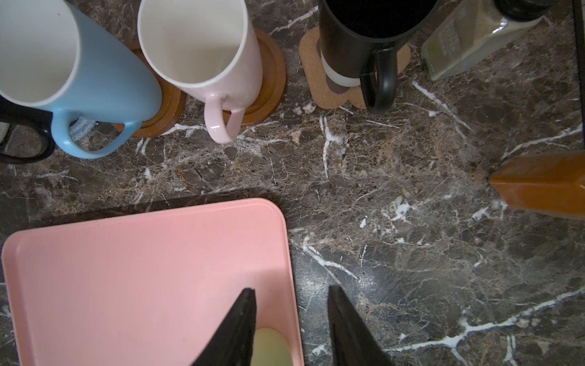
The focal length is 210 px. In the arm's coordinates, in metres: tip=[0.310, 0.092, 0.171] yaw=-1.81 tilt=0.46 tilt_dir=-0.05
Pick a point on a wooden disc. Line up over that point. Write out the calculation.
Wooden disc: at (267, 102)
Where the gripper would land: (302, 223)
Gap right in the image ≈ -0.042 m
Gap up in the image ≈ 0.137 m
Image right, in the arm's axes = (cos(yaw), sin(yaw)) = (cos(-1.81), sin(-1.81)) = (-0.237, -0.972)
Image up, in the arm's axes = (-sin(yaw), cos(yaw)) = (0.972, -0.237)
Move = gap right × image right + gap up × image up = -0.042 × (-0.237, -0.972) + 0.137 × (0.972, -0.237) = (0.143, 0.008) m
Goal = tip + move = (0.310, 0.092) + (0.143, 0.008) = (0.453, 0.100) m
Distance to move = √(0.143² + 0.008²) = 0.143 m
Lined up already (within 0.02 m)? 0.143 ≥ 0.02, so no
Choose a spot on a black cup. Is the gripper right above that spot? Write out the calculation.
Black cup: at (348, 47)
Where the gripper would land: (302, 223)
Gap right in the image ≈ 0.038 m
Gap up in the image ≈ 0.146 m
Image right, in the arm's axes = (cos(yaw), sin(yaw)) = (cos(-1.81), sin(-1.81)) = (-0.237, -0.972)
Image up, in the arm's axes = (-sin(yaw), cos(yaw)) = (0.972, -0.237)
Move = gap right × image right + gap up × image up = 0.038 × (-0.237, -0.972) + 0.146 × (0.972, -0.237) = (0.133, -0.072) m
Goal = tip + move = (0.310, 0.092) + (0.133, -0.072) = (0.443, 0.020) m
Distance to move = √(0.133² + (-0.072)²) = 0.151 m
Lined up (within 0.02 m)? 0.151 ≥ 0.02, so no
